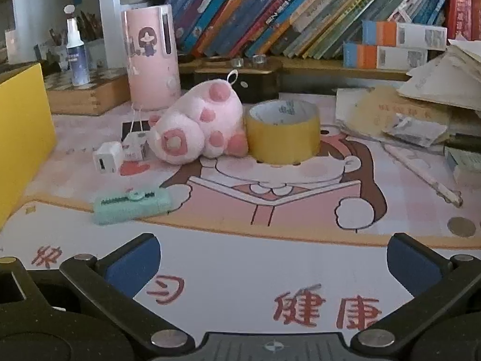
Input: Which direction, right or left in the image, do you nudge the tape roll to move it nearer the plush toy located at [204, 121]?
[A] left
[B] right
Output: A
Input: To tow the plush toy farther from the tape roll, which way should the robot drag it, right or left?
[A] left
[B] right
Output: A
